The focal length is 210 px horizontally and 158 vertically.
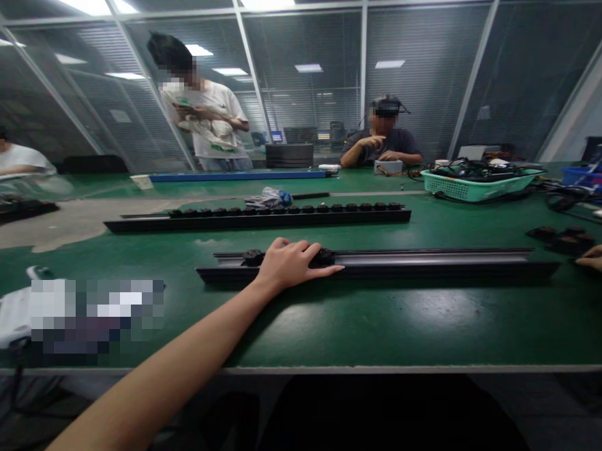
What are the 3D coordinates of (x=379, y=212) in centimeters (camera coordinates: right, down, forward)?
(23.5, -5.1, 60.8)

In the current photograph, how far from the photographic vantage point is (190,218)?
710mm

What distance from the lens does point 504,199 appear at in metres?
0.696

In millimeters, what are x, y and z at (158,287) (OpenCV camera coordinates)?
(-251, 149, 429)

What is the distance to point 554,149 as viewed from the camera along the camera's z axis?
2.087 meters

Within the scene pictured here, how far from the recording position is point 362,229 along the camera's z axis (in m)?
0.583

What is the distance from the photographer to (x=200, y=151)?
186.8cm

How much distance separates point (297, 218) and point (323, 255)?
29.8cm

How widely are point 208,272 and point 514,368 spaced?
0.470 meters

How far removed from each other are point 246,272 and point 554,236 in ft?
2.295

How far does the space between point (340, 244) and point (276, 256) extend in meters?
0.214

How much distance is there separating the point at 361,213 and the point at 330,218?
0.095 meters

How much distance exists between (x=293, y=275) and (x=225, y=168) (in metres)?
1.839

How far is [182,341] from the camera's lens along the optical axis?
0.253m

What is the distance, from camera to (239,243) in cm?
58.4

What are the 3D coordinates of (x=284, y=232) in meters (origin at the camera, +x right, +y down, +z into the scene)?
(-0.041, 0.029, 0.612)

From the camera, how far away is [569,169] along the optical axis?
724 mm

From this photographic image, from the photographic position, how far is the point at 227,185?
55.84 inches
